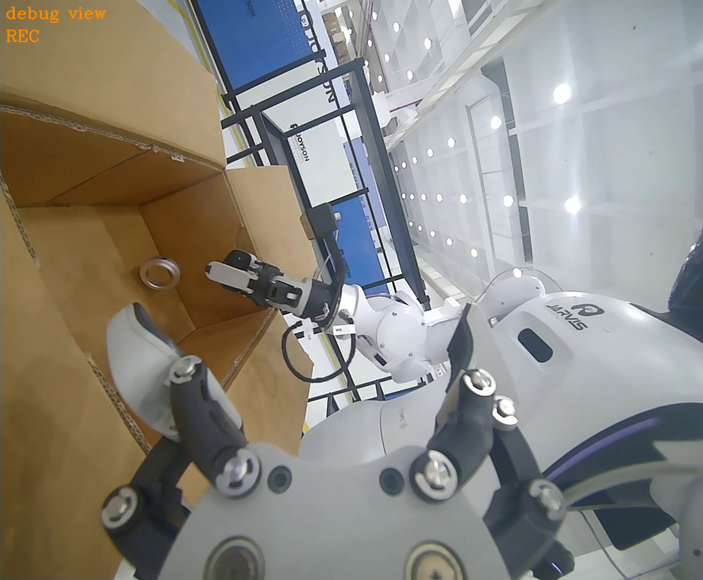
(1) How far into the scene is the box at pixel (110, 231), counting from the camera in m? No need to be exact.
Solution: 0.3 m
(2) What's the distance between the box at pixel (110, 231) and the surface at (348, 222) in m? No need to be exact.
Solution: 2.9 m
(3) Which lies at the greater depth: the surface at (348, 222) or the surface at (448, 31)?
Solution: The surface at (448, 31)
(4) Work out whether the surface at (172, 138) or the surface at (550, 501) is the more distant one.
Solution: The surface at (172, 138)
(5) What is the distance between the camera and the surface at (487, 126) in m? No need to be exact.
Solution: 4.8 m
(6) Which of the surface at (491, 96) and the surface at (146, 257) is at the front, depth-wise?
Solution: The surface at (146, 257)
